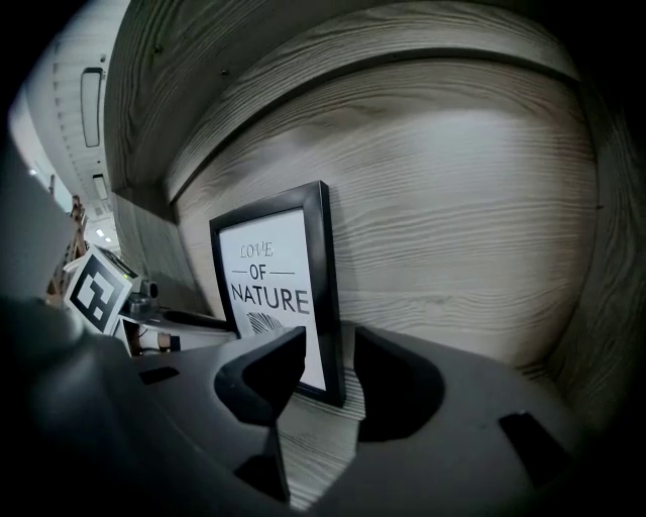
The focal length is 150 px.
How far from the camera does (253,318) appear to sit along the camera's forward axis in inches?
5.81

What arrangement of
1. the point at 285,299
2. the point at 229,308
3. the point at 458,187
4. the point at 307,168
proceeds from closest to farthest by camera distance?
the point at 458,187
the point at 307,168
the point at 285,299
the point at 229,308

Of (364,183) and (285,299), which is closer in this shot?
(364,183)

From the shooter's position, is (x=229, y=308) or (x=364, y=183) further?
(x=229, y=308)

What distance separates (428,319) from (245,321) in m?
0.181

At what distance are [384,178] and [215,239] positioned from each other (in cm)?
17.8

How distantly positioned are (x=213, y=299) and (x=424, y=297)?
0.346 meters

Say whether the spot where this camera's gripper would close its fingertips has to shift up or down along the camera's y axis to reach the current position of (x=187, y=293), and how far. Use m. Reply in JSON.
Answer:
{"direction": "down", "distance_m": 0.029}

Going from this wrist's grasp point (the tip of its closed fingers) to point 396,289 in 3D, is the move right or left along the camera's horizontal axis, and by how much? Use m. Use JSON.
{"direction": "right", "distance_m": 0.062}

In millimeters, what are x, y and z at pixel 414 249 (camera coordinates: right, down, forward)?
(61, -4, 96)

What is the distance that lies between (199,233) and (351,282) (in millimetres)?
255

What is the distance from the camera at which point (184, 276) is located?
26.2 centimetres

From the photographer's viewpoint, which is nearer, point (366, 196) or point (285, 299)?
point (366, 196)

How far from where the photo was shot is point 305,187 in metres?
0.116

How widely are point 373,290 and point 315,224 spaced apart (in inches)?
2.75

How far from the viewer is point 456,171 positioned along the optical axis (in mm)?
68

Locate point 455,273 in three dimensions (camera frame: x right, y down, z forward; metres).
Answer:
(0.091, 0.012, 0.087)

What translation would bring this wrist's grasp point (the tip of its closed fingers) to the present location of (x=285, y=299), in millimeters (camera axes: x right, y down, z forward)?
(-28, -15, 23)

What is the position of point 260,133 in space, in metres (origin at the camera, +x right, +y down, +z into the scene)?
(-0.059, -0.113, 0.112)

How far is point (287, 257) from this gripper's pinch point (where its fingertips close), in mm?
60

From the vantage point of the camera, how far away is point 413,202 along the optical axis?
0.087 metres

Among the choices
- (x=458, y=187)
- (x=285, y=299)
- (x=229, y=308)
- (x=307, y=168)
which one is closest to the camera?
(x=458, y=187)

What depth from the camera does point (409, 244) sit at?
3.79 inches

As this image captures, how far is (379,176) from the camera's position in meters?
0.090

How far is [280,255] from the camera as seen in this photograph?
127 millimetres

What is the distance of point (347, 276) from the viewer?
0.406 ft

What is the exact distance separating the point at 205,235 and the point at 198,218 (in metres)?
0.032
